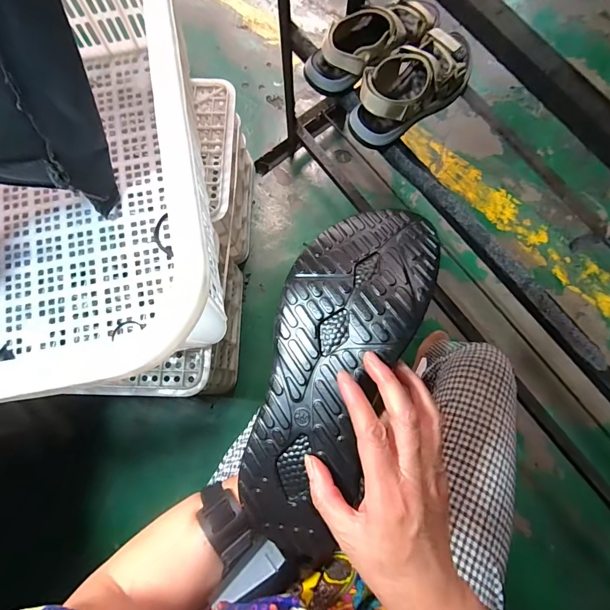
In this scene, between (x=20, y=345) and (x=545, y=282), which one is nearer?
(x=20, y=345)

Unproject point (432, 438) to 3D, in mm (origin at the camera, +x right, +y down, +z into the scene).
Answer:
(89, 93, 264)

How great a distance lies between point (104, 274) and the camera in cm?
71.6

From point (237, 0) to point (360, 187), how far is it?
775mm

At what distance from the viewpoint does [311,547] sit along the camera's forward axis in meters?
0.350

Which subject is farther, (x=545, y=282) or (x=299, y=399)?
(x=545, y=282)

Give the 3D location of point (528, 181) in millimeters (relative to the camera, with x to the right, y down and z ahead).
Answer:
(660, -366, 1099)

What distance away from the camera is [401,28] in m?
0.586

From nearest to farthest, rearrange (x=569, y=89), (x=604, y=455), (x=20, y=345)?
1. (x=569, y=89)
2. (x=20, y=345)
3. (x=604, y=455)

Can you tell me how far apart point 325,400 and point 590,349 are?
556 millimetres

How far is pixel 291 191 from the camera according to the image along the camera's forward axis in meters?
1.078

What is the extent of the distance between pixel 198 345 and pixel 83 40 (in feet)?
2.276

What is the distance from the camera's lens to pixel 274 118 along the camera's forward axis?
112.3 cm

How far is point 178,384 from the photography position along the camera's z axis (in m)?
0.695

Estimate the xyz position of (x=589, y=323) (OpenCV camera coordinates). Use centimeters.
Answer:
(78.0, 4.8, 103.7)

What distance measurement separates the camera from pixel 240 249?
0.972 metres

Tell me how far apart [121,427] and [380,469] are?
896 mm

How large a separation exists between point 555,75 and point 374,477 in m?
0.416

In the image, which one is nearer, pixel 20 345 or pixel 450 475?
pixel 450 475

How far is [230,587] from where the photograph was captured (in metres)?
0.302

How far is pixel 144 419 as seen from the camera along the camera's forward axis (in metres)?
0.953

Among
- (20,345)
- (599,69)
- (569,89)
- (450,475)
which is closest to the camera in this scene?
(569,89)

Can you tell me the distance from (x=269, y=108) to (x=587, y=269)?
3.427ft
